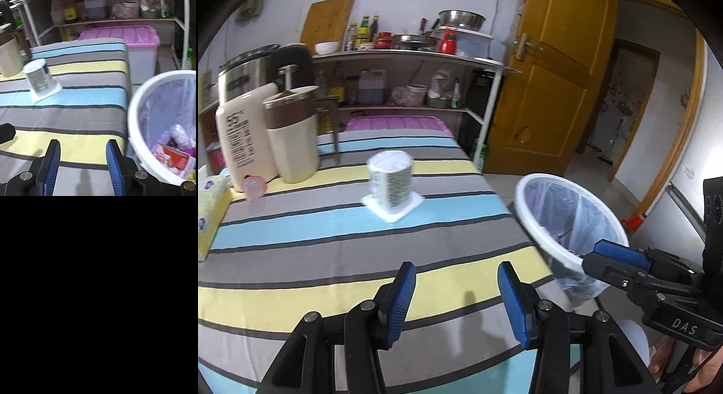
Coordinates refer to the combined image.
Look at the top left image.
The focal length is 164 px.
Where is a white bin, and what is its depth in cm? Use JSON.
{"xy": [189, 74], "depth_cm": 26.7}
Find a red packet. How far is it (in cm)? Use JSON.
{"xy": [176, 156], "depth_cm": 21.8}
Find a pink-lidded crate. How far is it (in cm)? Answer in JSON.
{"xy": [136, 37], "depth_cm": 91.4}
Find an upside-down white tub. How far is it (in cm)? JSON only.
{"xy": [39, 78], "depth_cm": 29.1}
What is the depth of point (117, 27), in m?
1.11
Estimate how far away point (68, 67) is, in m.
0.38
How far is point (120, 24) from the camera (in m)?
1.16
